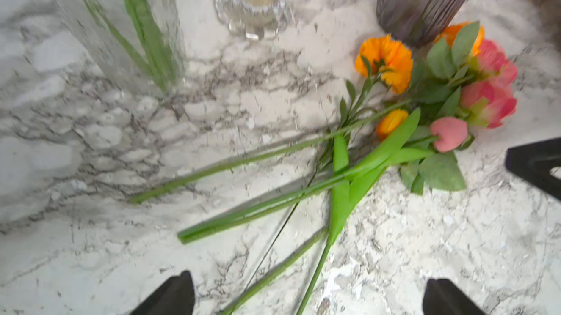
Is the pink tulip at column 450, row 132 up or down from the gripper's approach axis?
In the gripper's own frame, the vertical direction toward the pink tulip at column 450, row 132 is down.
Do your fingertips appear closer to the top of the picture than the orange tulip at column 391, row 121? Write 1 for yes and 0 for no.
0.
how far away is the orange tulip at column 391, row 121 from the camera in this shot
Around 0.339 meters.
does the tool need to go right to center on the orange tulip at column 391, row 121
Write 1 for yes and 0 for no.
1
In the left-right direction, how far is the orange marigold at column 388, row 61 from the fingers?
0.100 meters right to line up with the orange marigold at column 388, row 61.
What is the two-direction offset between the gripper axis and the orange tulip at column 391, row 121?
The alignment correction needed for the orange tulip at column 391, row 121 in the end effector's frame is 0.100 meters right and 0.057 meters down.
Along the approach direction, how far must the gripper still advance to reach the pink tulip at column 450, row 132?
Still 0.229 meters.
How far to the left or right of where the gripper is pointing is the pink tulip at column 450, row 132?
Maybe 0.165 meters right.
